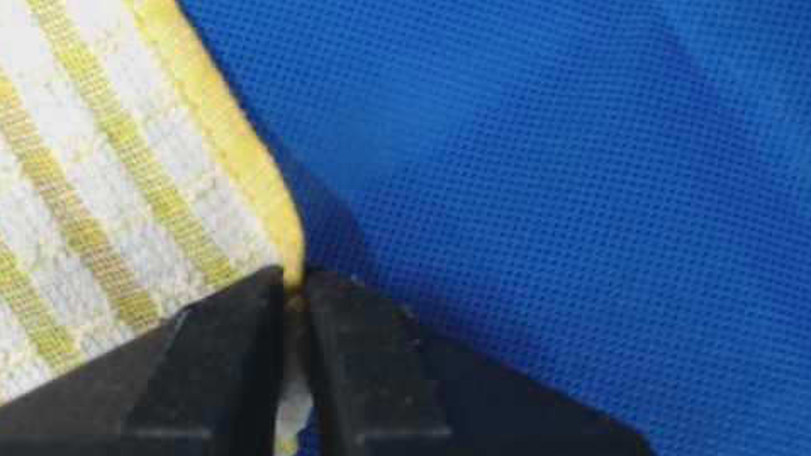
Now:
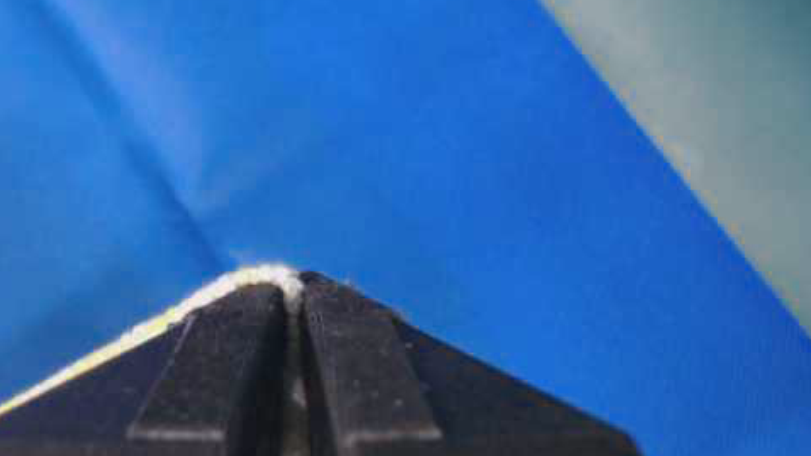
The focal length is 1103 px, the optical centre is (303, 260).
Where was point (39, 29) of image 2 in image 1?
out of view
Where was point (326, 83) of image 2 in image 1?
out of view
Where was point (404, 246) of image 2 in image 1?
out of view
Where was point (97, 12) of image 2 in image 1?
out of view
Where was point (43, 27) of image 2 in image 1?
out of view
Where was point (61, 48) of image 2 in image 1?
out of view
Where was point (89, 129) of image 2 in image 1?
out of view
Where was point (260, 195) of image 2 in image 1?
out of view
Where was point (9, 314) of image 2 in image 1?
out of view
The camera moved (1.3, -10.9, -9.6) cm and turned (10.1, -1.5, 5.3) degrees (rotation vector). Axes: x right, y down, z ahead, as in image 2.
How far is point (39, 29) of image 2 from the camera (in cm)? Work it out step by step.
Match in image 1: out of view, so can't triangulate
Depth ≈ 33.7 cm
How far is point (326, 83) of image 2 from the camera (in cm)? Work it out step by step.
Match in image 1: out of view, so can't triangulate
Depth ≈ 32.8 cm
